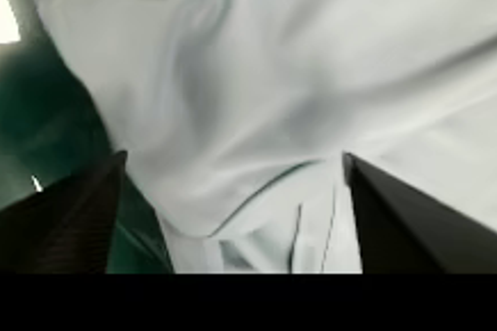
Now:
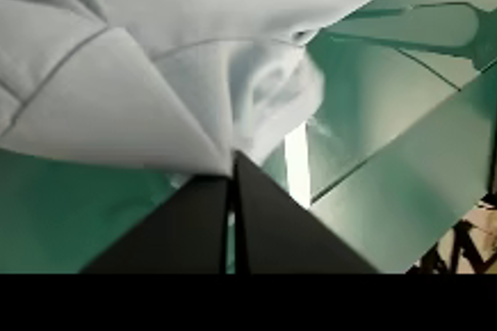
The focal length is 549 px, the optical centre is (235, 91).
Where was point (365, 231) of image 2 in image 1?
out of view
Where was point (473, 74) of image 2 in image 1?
out of view
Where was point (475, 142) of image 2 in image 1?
out of view
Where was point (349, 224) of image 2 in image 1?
out of view
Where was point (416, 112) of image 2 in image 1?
out of view
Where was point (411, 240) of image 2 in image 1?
out of view
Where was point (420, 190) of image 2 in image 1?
out of view
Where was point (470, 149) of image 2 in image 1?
out of view
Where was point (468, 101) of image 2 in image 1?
out of view
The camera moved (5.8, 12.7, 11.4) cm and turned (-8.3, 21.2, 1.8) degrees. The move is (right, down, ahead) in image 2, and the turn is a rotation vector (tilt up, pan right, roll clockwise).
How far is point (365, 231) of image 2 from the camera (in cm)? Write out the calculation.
In image 1: out of view, so can't triangulate
Depth ≈ 44.4 cm
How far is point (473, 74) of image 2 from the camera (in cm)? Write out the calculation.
In image 1: out of view, so can't triangulate
Depth ≈ 48.1 cm
